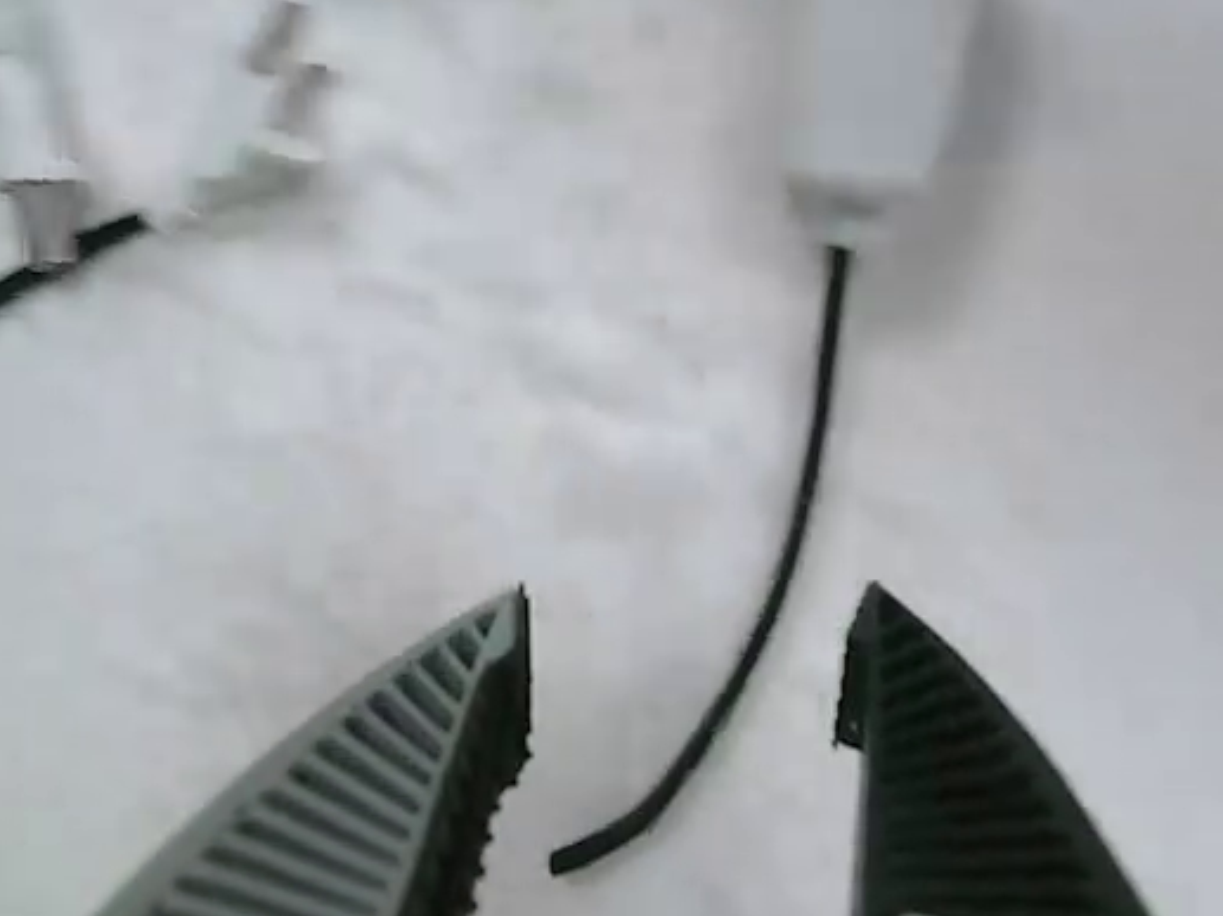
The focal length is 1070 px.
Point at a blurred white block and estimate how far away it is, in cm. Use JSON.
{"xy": [888, 27], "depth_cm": 14.5}
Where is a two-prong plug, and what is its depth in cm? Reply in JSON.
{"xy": [292, 91], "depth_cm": 16.7}
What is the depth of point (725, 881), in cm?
18.3
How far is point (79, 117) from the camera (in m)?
0.186
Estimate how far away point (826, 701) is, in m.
0.171
